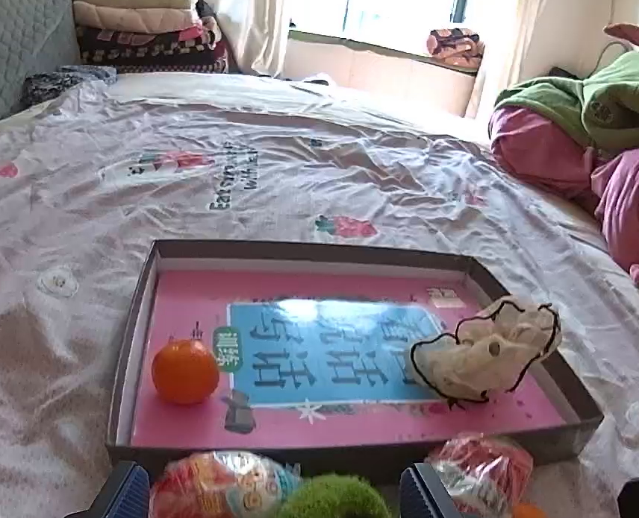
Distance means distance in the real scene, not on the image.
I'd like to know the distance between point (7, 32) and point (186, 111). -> 65.7 centimetres
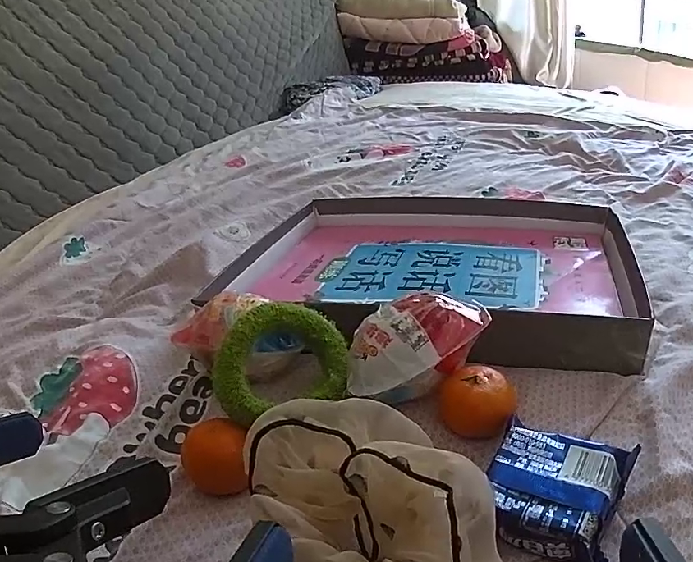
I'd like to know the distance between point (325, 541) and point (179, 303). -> 32.6 centimetres
